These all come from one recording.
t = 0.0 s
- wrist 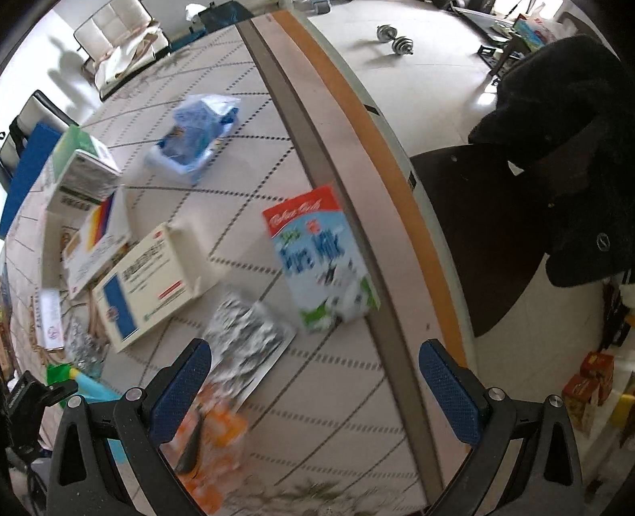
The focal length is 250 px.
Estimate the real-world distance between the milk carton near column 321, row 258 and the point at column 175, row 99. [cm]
26

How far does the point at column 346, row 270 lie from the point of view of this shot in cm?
15

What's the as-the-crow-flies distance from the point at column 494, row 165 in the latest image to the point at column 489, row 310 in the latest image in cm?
39

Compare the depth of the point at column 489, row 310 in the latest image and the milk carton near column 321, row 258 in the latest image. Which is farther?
point at column 489, row 310 in the latest image

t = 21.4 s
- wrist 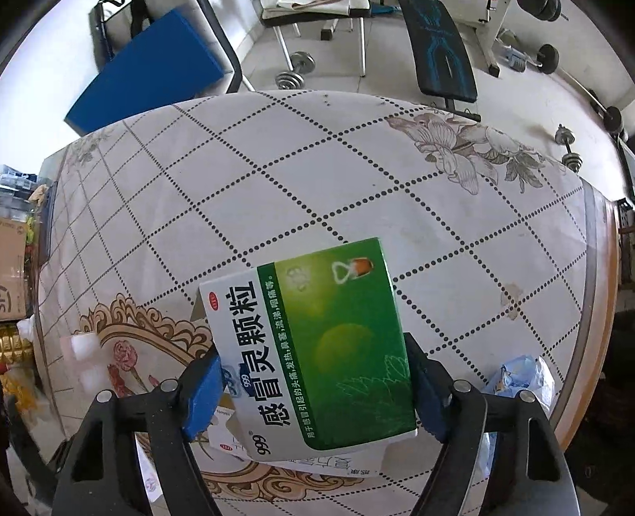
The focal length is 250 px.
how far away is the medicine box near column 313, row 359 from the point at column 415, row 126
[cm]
18

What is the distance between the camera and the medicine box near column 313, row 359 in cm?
9

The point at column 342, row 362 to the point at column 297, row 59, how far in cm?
137

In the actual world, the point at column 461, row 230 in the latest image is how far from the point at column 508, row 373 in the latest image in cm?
12

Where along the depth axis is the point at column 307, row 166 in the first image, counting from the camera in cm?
19

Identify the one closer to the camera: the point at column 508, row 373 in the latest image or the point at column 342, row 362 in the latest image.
point at column 342, row 362 in the latest image

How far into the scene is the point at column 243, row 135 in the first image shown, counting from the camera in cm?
20

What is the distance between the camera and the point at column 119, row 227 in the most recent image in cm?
21

